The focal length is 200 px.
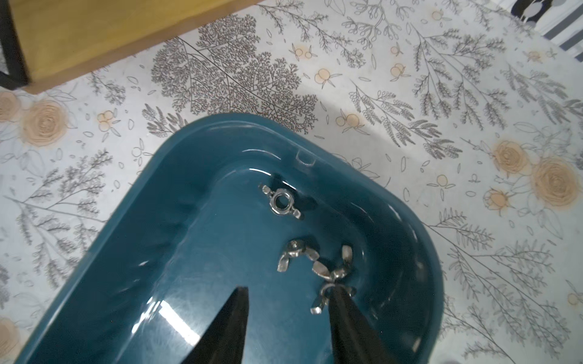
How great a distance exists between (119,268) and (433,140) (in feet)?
0.796

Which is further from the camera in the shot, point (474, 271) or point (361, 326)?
point (474, 271)

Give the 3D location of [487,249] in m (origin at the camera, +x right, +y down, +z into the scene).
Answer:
(0.162, 0.051, 0.166)

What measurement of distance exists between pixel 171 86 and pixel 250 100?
7.1 centimetres

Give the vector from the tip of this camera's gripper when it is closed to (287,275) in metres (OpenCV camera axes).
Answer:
(-0.002, 0.017, 0.063)

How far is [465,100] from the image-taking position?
0.595 feet

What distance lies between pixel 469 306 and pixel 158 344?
0.240 metres

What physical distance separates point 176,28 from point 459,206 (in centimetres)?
28.2

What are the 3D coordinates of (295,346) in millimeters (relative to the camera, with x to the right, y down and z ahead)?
(5, 114, 152)

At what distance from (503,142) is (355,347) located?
0.710ft

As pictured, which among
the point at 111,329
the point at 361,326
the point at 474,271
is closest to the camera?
the point at 361,326

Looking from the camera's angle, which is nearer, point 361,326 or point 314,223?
point 361,326

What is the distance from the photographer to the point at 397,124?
0.584 ft

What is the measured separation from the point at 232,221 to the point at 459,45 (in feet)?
0.823

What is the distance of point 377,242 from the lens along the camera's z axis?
152 mm

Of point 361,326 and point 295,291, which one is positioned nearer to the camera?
point 361,326

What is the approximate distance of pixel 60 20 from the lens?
176 millimetres

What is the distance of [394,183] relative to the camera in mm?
172

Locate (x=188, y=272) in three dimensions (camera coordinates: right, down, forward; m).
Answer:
(-0.077, 0.065, 0.158)

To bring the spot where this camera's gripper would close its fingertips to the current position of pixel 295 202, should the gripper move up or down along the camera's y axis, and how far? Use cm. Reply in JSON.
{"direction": "up", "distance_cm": 3.5}

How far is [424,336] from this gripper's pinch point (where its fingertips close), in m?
0.070

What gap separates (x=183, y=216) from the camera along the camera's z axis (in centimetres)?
14.9

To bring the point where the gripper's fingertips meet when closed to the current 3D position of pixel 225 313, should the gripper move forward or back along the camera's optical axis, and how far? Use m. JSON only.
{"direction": "back", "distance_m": 0.020}

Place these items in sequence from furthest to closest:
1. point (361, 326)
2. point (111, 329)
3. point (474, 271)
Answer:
point (474, 271), point (111, 329), point (361, 326)

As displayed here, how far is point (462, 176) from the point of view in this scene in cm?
17.3

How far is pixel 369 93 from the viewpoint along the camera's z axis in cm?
18.2

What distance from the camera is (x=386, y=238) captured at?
0.462 feet
